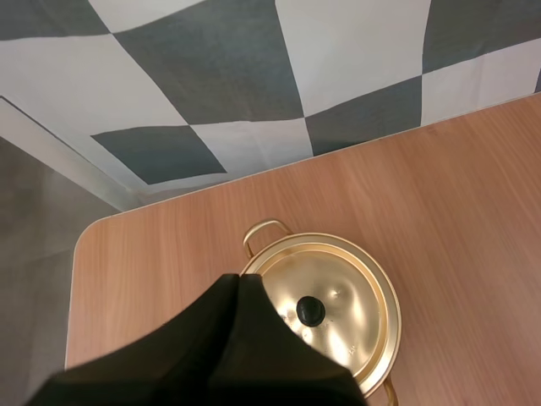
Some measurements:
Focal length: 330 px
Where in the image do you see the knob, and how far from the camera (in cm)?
(311, 311), 29.9 cm
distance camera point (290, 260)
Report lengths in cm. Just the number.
35.7
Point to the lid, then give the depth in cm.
(351, 300), 32.5 cm
